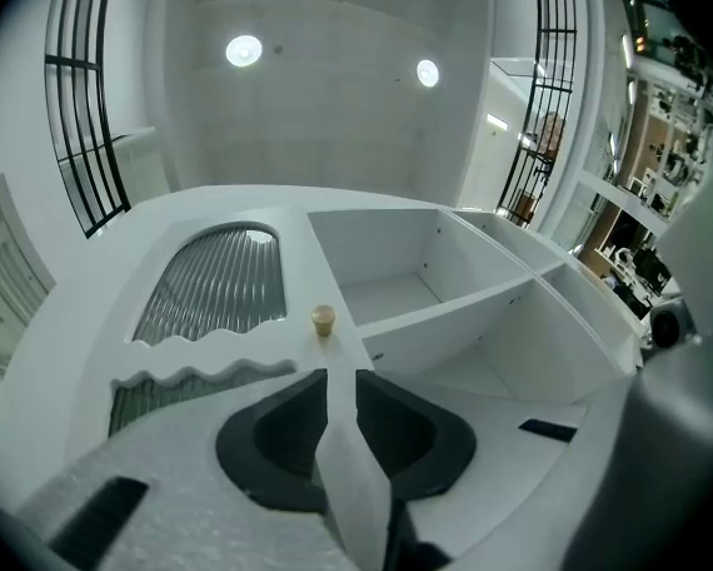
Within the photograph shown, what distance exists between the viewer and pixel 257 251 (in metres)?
0.250

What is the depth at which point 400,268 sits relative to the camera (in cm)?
62.0

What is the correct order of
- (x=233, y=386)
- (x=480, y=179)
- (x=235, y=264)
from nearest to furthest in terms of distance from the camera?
(x=233, y=386) < (x=235, y=264) < (x=480, y=179)

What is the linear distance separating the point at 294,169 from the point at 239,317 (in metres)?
3.685

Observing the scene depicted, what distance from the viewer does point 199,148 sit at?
7.014 feet

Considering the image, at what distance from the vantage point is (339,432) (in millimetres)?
120

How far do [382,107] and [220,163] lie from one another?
302.2 centimetres

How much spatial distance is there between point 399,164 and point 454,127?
152.9 centimetres

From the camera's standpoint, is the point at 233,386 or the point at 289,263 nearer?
the point at 233,386

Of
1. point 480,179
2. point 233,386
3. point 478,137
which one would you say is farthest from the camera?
point 480,179

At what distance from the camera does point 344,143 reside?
2.895 m

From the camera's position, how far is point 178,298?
0.169 meters

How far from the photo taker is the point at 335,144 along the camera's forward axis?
2871 mm

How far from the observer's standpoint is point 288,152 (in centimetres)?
273.8

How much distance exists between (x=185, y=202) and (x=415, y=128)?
12.907ft

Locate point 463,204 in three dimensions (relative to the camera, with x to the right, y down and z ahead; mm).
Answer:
(2784, -2055, 4337)

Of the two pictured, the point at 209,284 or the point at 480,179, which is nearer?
the point at 209,284

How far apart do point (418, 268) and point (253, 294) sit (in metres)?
0.565

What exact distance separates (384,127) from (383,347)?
156.51 inches

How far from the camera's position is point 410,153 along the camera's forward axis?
10.841 feet

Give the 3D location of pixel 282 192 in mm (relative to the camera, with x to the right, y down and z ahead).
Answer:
(-578, -733, 1322)

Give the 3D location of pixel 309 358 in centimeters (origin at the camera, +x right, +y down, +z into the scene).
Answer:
(-3.7, 5.9, 14.3)

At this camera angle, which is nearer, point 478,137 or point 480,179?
point 478,137
